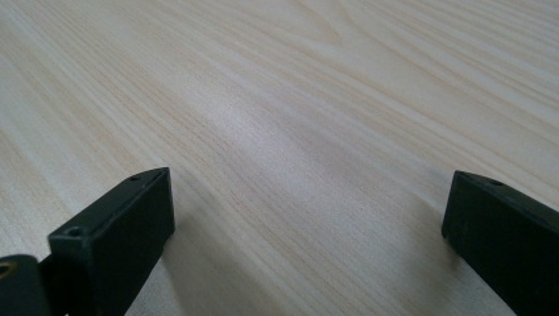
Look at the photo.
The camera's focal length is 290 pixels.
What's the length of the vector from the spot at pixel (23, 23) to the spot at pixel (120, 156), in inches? Roughly 4.1 inches.
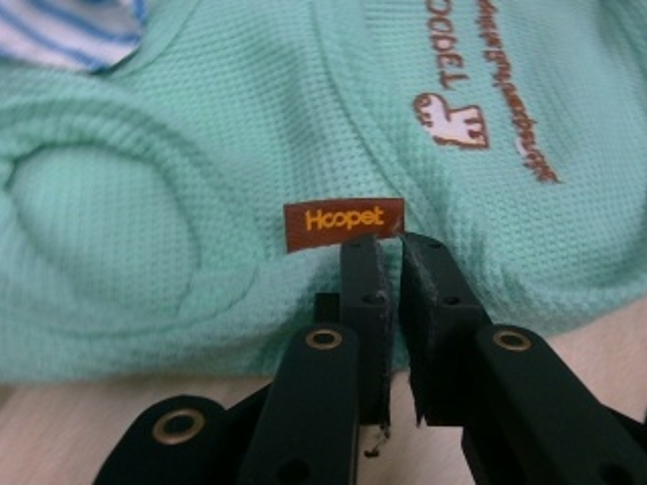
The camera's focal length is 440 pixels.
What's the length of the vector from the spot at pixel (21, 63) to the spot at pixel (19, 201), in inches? Roughly 1.5 inches.
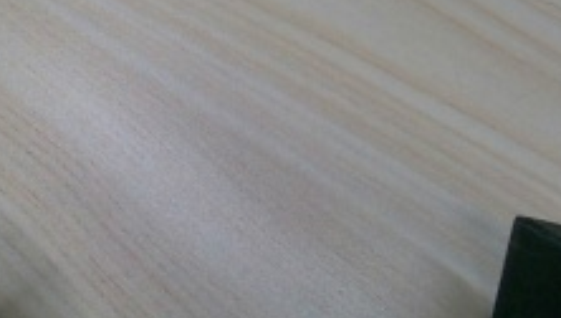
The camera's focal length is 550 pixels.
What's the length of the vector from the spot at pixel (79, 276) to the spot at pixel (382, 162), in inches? Roughly 2.6 inches.
